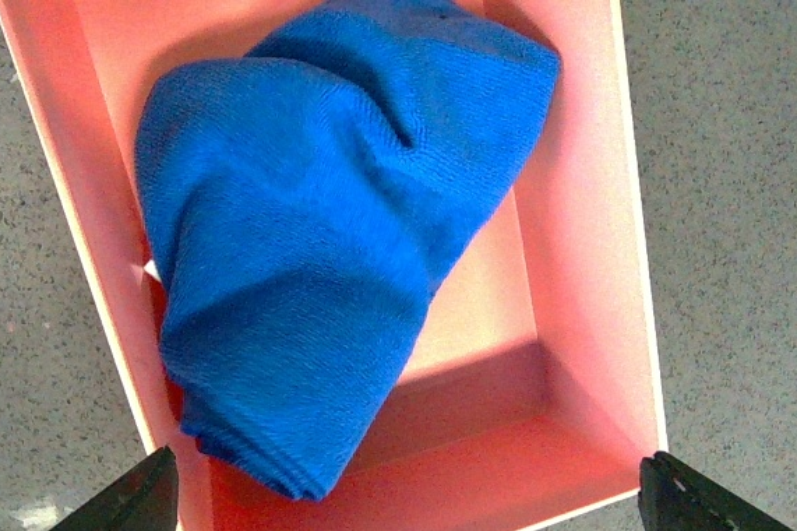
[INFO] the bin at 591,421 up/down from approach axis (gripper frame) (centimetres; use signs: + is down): 13.1
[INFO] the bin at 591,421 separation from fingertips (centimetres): 25.7
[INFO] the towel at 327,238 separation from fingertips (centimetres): 16.1
